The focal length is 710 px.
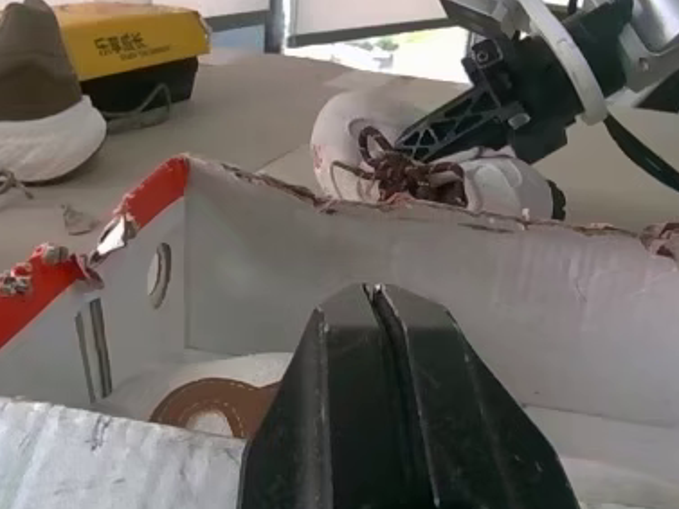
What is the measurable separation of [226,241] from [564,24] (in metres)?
0.205

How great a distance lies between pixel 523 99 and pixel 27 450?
1.004 feet

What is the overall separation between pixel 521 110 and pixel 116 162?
0.254m

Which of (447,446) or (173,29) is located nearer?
(447,446)

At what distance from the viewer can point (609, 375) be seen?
0.779 feet

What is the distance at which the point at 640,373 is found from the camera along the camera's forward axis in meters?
0.235

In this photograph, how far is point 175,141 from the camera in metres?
0.506

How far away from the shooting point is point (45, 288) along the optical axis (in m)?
0.164

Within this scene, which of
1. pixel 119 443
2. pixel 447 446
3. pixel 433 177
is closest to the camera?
pixel 447 446

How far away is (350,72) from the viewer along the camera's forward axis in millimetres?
765

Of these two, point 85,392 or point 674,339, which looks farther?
point 674,339

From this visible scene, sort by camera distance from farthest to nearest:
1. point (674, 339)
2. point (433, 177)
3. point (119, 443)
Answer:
point (433, 177) > point (674, 339) > point (119, 443)

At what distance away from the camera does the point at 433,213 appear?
23.1cm

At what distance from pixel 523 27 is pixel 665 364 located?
187 mm

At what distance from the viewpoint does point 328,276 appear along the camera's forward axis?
0.239 meters

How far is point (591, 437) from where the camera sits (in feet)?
0.759

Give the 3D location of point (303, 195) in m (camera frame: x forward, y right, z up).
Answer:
(0.235, -0.012, 0.019)

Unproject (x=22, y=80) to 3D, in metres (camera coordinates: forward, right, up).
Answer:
(0.389, -0.177, 0.098)

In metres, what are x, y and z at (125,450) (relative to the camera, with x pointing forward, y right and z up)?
(0.089, -0.027, -0.025)

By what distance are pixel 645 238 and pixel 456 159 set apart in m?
0.133

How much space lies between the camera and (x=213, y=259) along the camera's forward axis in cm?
24.4

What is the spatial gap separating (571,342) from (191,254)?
132 millimetres

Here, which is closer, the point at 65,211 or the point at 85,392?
the point at 85,392
